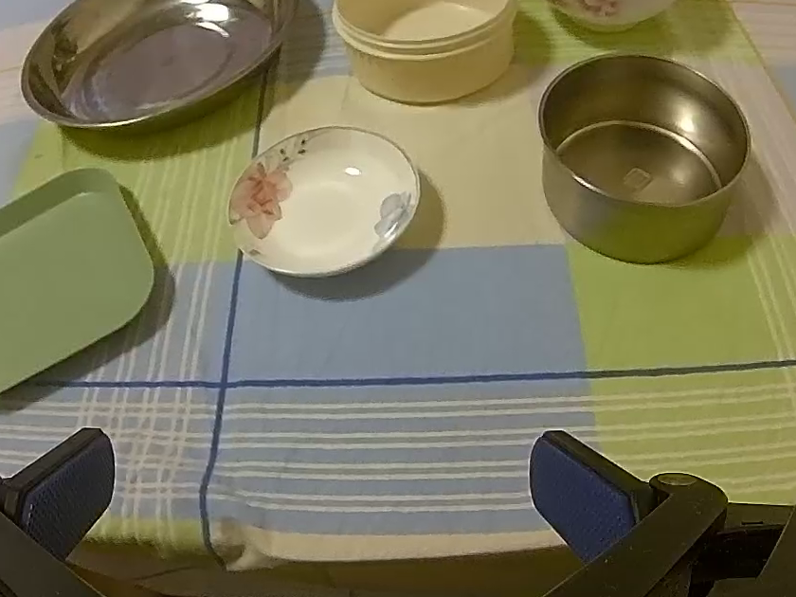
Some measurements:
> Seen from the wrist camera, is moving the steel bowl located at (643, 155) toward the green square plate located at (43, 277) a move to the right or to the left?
left
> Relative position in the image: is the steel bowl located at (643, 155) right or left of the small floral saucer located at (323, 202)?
right
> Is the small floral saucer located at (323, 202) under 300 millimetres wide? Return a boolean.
true
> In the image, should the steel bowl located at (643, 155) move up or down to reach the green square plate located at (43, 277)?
down
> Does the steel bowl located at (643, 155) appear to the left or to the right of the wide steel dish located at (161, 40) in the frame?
right
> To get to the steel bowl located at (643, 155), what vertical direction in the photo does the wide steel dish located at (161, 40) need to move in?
down
